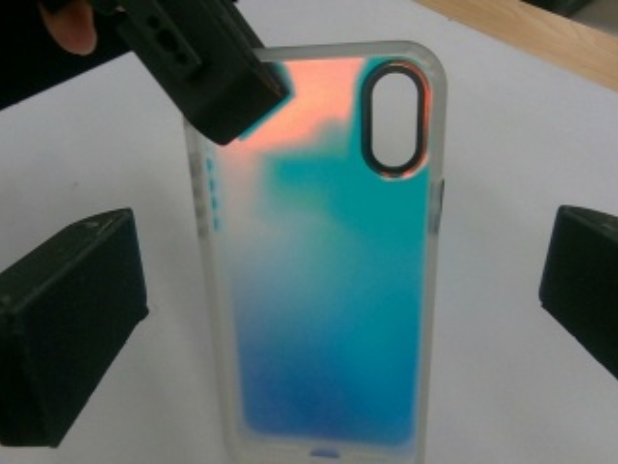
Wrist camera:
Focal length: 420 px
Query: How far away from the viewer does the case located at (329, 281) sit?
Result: 12.9 centimeters.
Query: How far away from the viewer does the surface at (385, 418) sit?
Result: 14.1 centimeters.
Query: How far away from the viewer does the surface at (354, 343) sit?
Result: 13.5 centimeters.
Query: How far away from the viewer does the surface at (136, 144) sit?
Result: 35.2 centimeters.
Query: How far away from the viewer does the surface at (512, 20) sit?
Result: 42.3 centimeters.
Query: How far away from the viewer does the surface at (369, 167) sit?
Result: 11.7 centimeters.
